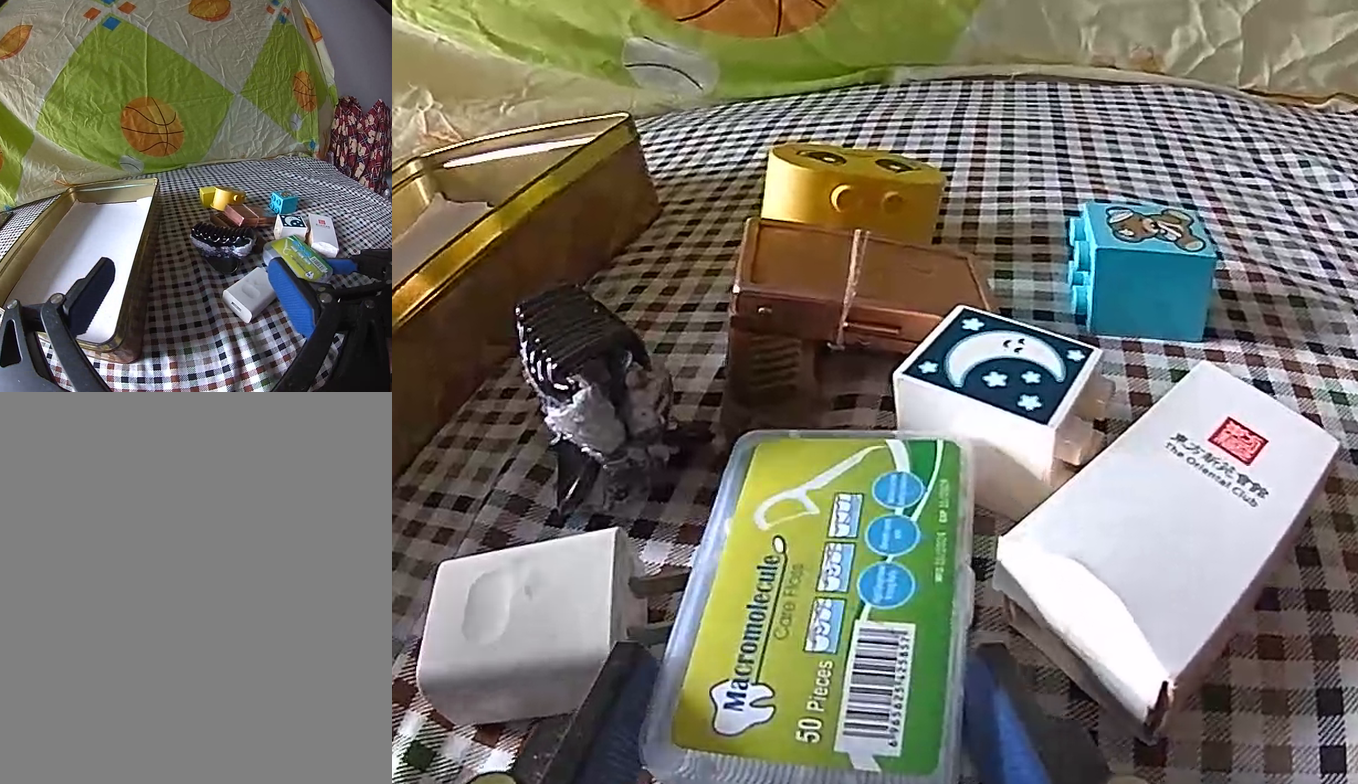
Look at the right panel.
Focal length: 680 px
Tell which is farther away: the floss box seen at (831, 606) or the checked tablecloth seen at (1350, 496).
The checked tablecloth

Say whether the surface at (763, 425) is located less than 8 cm from the camera that shot this. Answer yes or no.
No

Need depth of the surface at (474, 669) from the camera. In cm, please.
10.8 cm

Please tell me the depth of the surface at (1098, 372) as seen from the camera. In cm, please.
14.5 cm

